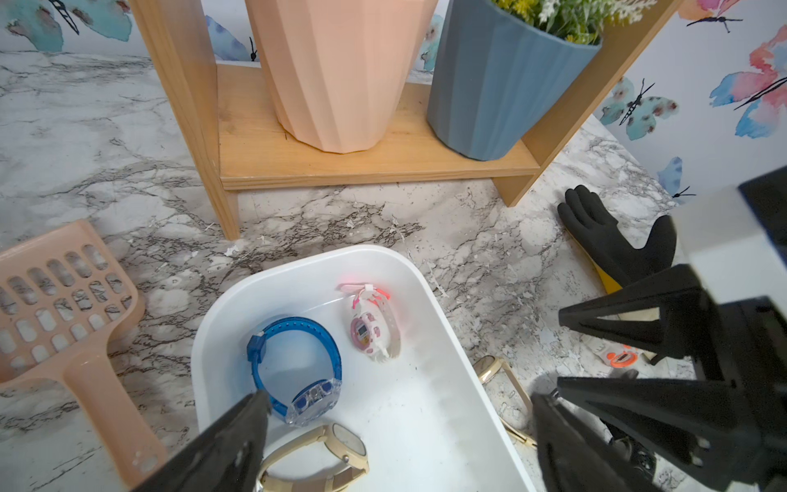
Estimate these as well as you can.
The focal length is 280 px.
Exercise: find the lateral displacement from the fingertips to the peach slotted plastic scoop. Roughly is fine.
Left: 25 centimeters.
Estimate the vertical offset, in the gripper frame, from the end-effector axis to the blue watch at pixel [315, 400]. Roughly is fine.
Down: 8 centimeters.
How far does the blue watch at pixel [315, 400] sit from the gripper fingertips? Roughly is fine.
12 centimeters.
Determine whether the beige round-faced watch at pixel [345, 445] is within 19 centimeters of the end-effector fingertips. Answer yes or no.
Yes.
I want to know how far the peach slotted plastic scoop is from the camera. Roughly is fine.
21 centimeters.
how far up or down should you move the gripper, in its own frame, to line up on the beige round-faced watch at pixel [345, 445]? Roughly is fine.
Down: 11 centimeters.
